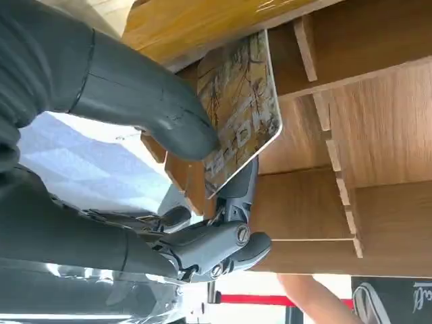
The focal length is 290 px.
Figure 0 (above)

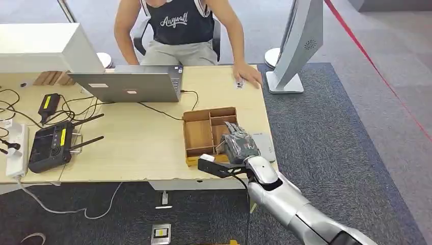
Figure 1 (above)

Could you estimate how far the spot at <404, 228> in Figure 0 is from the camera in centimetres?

The z-distance from the camera to the spot at <404, 228> in Figure 0 is 19.7 centimeters.

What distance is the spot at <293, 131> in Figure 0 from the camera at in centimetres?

In camera coordinates, the spot at <293, 131> in Figure 0 has a depth of 20.1 centimeters.

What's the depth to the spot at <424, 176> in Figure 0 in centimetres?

The spot at <424, 176> in Figure 0 has a depth from the camera of 19.8 centimeters.

